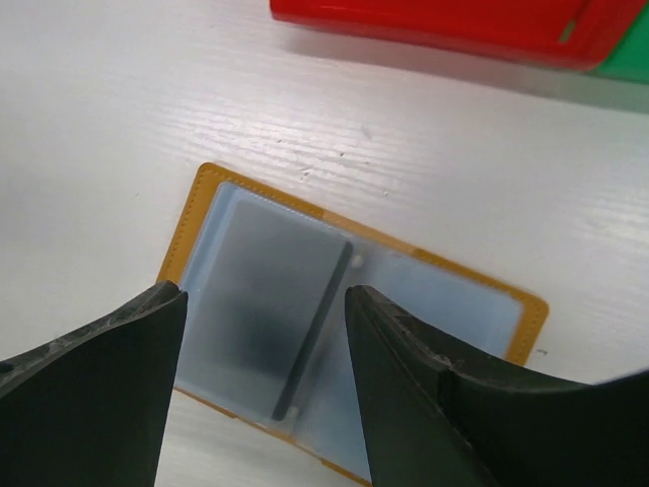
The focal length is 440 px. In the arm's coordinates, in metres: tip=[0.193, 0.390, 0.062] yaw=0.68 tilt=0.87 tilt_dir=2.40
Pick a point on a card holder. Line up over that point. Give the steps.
Card holder: pixel (267, 258)
Where the gripper would land: (282, 281)
Gap right in the image: about -0.007 m
Gap up in the image: about 0.009 m
Image right, in the arm's axes = (cos(yaw), sin(yaw)) = (cos(0.68), sin(0.68)) = (0.778, 0.629)
Image up, in the arm's axes = (-sin(yaw), cos(yaw)) = (-0.629, 0.778)
Move = gap right * image right + gap up * image up = -0.007 * (0.778, 0.629) + 0.009 * (-0.629, 0.778) = (-0.011, 0.003) m
New position = tip + move = (0.193, 0.390) + (-0.011, 0.003) = (0.182, 0.393) m
Distance to move = sqrt((-0.011)^2 + 0.003^2) = 0.011 m
Lined up before the move (within 0.02 m)? 0.011 < 0.02, so yes
